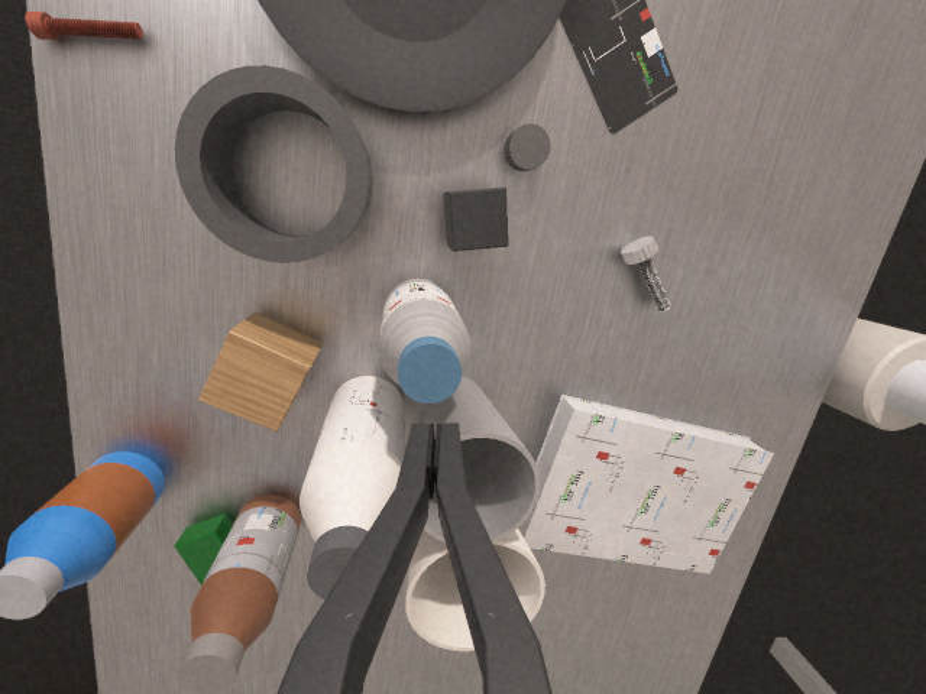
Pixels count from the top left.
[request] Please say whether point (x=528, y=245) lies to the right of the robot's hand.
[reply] yes
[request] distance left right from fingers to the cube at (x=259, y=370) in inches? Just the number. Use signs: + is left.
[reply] +4.6
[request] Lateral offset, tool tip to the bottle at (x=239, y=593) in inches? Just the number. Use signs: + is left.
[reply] +5.0
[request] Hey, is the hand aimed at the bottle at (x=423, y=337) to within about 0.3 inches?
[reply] no
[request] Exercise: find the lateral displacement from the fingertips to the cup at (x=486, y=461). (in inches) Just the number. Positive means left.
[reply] -1.0
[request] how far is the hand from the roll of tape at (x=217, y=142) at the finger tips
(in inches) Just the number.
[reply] 9.0
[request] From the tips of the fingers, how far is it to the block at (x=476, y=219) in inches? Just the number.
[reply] 7.0
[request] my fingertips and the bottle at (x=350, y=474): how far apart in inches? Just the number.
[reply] 4.1
